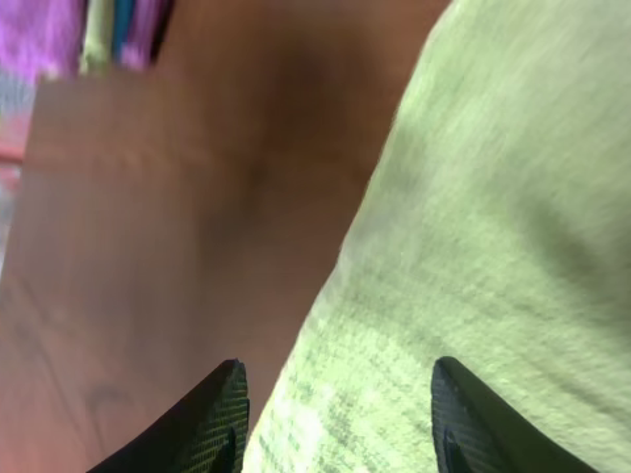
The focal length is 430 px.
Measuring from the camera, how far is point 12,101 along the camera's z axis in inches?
34.39

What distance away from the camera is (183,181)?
31.4cm

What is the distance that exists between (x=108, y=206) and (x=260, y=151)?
0.24 m

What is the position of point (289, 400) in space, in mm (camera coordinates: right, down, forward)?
(-12, 81, 211)

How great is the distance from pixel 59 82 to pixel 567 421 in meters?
0.71

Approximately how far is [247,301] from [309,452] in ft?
0.28

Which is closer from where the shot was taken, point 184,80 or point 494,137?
point 494,137

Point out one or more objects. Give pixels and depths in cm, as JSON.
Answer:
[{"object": "purple cloth", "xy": [42, 33], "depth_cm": 36.1}]

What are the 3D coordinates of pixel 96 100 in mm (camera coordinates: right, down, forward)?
(-243, -151, 482)

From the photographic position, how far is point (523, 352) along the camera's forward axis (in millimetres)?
136

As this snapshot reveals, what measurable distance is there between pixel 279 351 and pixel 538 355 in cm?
12.7

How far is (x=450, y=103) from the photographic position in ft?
0.54

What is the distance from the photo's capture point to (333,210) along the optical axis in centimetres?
20.4

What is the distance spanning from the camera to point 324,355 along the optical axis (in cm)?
19.8

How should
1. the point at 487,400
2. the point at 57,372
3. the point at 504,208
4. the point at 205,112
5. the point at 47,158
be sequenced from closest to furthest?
the point at 487,400 < the point at 504,208 < the point at 205,112 < the point at 57,372 < the point at 47,158

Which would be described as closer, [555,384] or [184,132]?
[555,384]

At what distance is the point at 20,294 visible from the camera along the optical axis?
0.63 metres

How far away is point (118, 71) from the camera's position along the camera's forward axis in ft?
1.45
